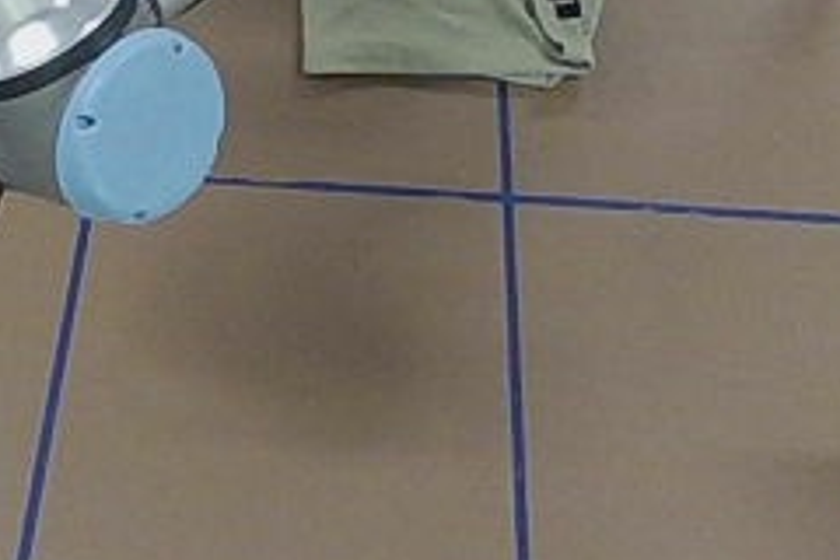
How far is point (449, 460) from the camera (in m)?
1.083
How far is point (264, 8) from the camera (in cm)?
138.6
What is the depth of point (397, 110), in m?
1.303
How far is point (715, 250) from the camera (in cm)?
120.8
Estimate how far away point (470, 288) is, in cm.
118.2
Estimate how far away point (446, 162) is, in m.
1.266
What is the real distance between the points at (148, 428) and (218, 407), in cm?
6.3
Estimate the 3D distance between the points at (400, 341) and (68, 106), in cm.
51.1
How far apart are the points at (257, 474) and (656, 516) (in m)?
0.328
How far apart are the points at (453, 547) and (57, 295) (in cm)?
41.4
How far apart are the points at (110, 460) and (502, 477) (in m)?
0.327
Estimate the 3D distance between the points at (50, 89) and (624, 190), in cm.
70.2
